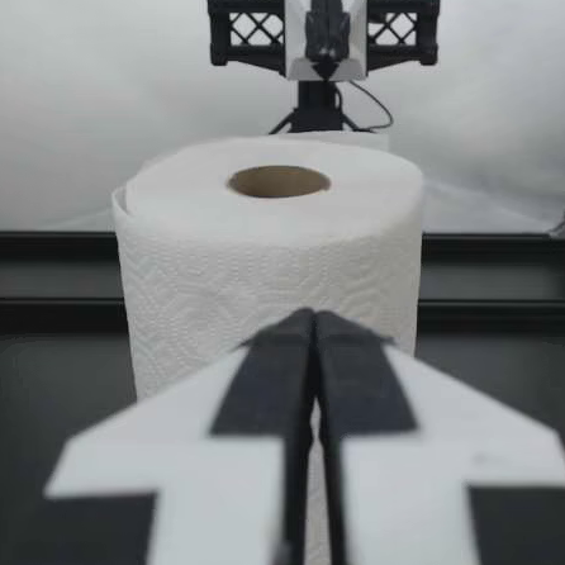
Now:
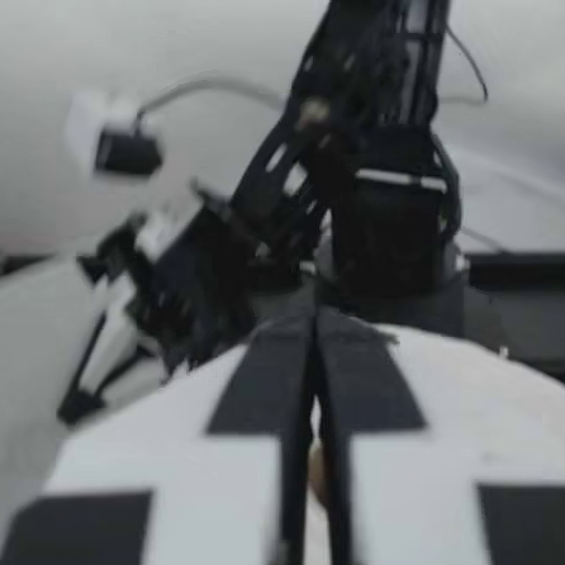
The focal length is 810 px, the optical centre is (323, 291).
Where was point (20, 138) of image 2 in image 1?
[7, 131]
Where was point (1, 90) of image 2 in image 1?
out of view
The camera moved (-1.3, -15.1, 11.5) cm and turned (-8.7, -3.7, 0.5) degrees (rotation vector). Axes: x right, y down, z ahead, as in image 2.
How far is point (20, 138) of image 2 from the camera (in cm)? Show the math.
Match in image 1: (7, 131)
Lens distortion: small
With the camera's turn undone = (7, 131) rotated by (8.7, 3.7, -0.5) degrees = (52, 6)
Disparity in y = 6 - 138 = -132 px
Pixels from centre = 6 - 291 = -285 px
Depth = (focal length * move down - pixels from centre * move ahead) / disparity = (810 * (-15.1) - (-285) * 11.5) / (-132) = (-12231 - (-3277.5)) / (-132) = -8953.5 / (-132) = 67.8 cm
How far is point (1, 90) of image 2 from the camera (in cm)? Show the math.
Match in image 1: out of view, so can't triangulate
Estimated depth: about 64.6 cm
